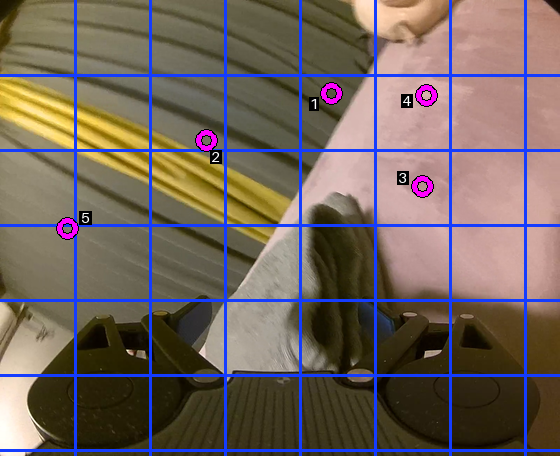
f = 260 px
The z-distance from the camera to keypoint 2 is 99.3 cm.
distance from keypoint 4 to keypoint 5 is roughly 167.8 cm
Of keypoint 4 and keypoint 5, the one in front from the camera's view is keypoint 4.
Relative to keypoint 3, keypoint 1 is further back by 71.7 cm.
